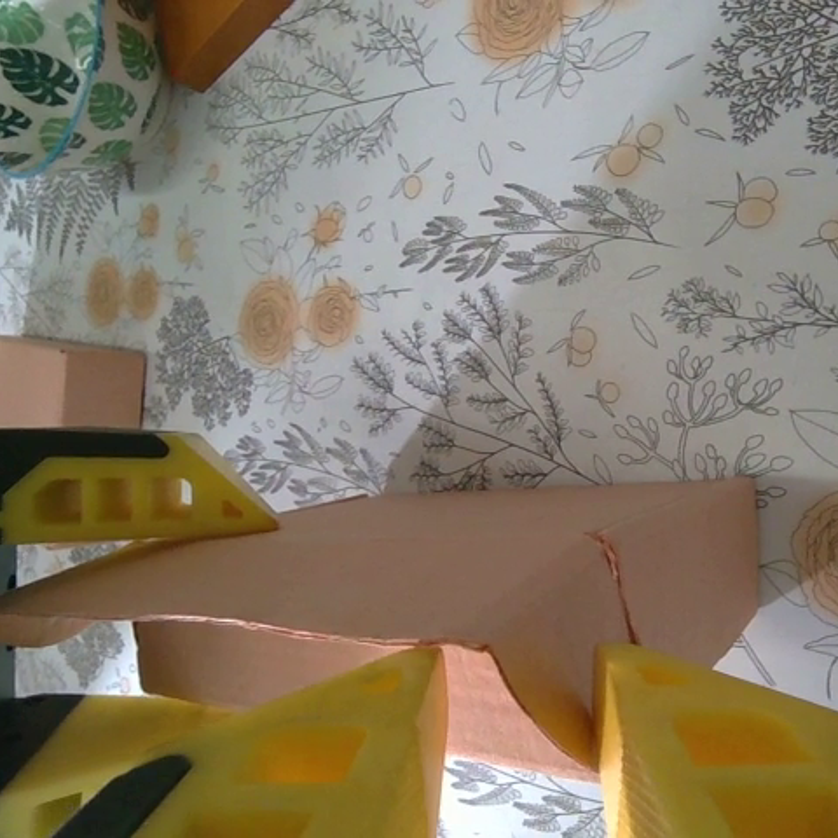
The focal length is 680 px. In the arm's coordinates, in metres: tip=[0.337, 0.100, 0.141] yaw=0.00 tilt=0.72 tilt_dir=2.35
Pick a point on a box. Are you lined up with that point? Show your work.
Box: pixel (519, 580)
Going straight down, the gripper lands at: (544, 664)
Gap right in the image ≈ -0.008 m
Gap up in the image ≈ 0.010 m
Image right, in the arm's axes = (cos(yaw), sin(yaw)) = (cos(0.00), sin(0.00)) = (1.000, 0.000)
Image up, in the arm's axes = (-sin(yaw), cos(yaw)) = (0.000, 1.000)
Move = gap right × image right + gap up × image up = -0.008 × (1.000, 0.000) + 0.010 × (0.000, 1.000) = (-0.008, 0.010) m
New position = tip + move = (0.337, 0.100) + (-0.008, 0.010) = (0.329, 0.110) m
Distance to move = √((-0.008)² + 0.010²) = 0.013 m
Lined up (within 0.02 m)? 0.013 < 0.02, so yes
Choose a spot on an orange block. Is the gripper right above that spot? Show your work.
Orange block: pixel (205, 34)
Going straight down, the gripper lands at: (544, 664)
Gap right in the image ≈ -0.230 m
Gap up in the image ≈ 0.228 m
Image right, in the arm's axes = (cos(yaw), sin(yaw)) = (cos(0.00), sin(0.00)) = (1.000, 0.000)
Image up, in the arm's axes = (-sin(yaw), cos(yaw)) = (0.000, 1.000)
Move = gap right × image right + gap up × image up = -0.230 × (1.000, 0.000) + 0.228 × (0.000, 1.000) = (-0.230, 0.228) m
New position = tip + move = (0.337, 0.100) + (-0.230, 0.228) = (0.107, 0.328) m
Distance to move = √((-0.230)² + 0.228²) = 0.324 m
Lined up (within 0.02 m)? 0.324 ≥ 0.02, so no
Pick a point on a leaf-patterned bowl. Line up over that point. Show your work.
Leaf-patterned bowl: pixel (49, 86)
Going straight down, the gripper lands at: (544, 664)
Gap right in the image ≈ -0.353 m
Gap up in the image ≈ 0.235 m
Image right, in the arm's axes = (cos(yaw), sin(yaw)) = (cos(0.00), sin(0.00)) = (1.000, 0.000)
Image up, in the arm's axes = (-sin(yaw), cos(yaw)) = (0.000, 1.000)
Move = gap right × image right + gap up × image up = -0.353 × (1.000, 0.000) + 0.235 × (0.000, 1.000) = (-0.353, 0.235) m
New position = tip + move = (0.337, 0.100) + (-0.353, 0.235) = (-0.016, 0.335) m
Distance to move = √((-0.353)² + 0.235²) = 0.424 m
Already lined up (within 0.02 m)? 0.424 ≥ 0.02, so no
